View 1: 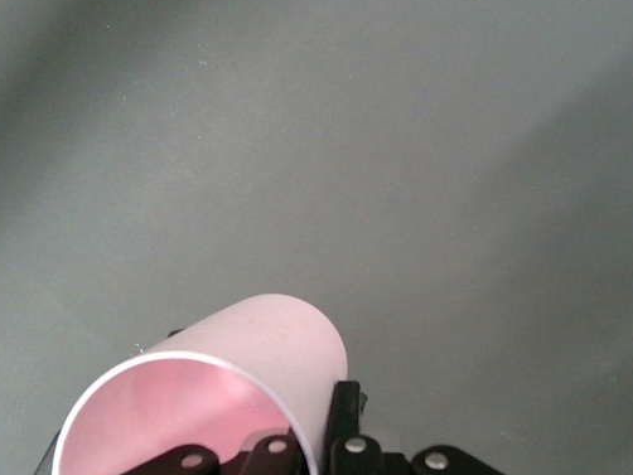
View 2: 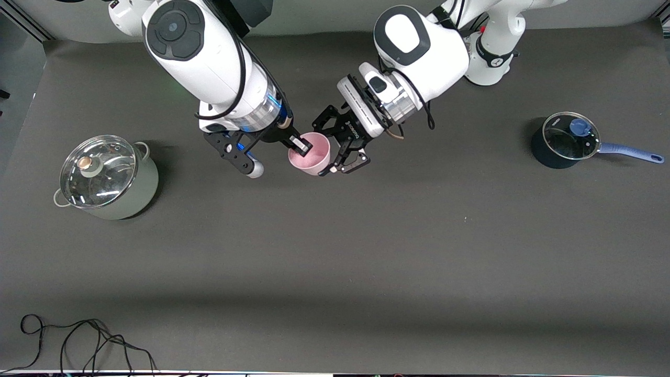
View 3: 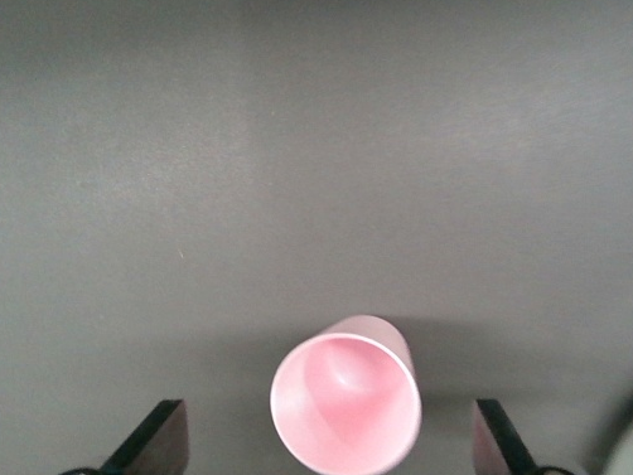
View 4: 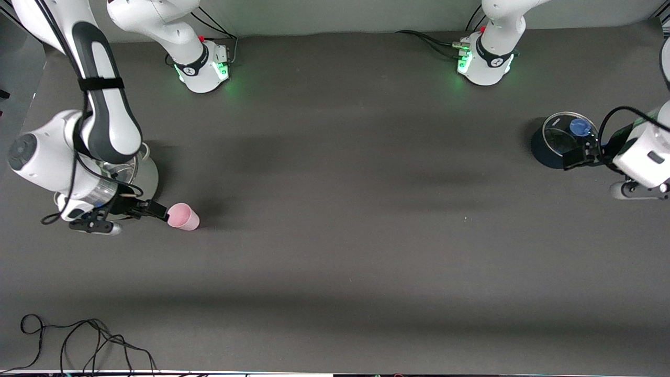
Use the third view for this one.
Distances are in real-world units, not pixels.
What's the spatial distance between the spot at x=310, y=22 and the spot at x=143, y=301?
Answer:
226 millimetres
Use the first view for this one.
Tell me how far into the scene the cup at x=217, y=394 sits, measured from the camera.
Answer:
I'd estimate 196 millimetres.
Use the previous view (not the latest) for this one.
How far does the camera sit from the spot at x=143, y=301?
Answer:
Depth: 360 millimetres.
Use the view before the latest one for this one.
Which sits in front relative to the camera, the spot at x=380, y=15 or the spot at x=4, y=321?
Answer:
The spot at x=380, y=15.
